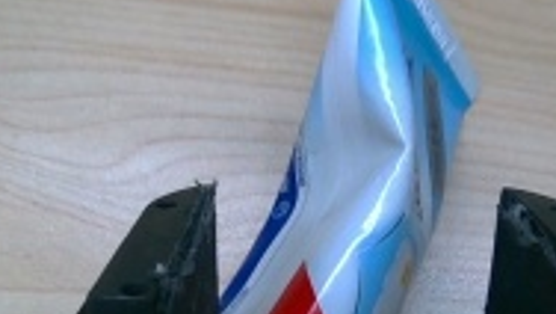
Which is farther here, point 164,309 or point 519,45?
point 519,45

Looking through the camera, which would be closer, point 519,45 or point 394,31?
point 394,31

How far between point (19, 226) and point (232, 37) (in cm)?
7.4

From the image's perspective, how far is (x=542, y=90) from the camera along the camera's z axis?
0.17 m

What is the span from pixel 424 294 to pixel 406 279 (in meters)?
0.04

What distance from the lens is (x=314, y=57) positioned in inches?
6.88

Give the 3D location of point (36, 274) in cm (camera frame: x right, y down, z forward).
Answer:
(-5.5, 2.7, 14.7)

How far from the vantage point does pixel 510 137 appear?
0.525 ft

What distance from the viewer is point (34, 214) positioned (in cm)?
15.4

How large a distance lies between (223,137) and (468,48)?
70 mm

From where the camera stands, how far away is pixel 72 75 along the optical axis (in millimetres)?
175

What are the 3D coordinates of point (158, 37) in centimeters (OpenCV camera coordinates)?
(-3.2, -3.2, 18.0)

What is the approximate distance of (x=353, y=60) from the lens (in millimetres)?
120

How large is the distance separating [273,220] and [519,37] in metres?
0.09

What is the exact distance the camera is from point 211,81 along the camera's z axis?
17.2cm

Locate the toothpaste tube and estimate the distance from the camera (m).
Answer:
(350, 262), 0.101 m

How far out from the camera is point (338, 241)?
10.4 cm

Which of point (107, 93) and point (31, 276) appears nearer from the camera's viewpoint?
point (31, 276)
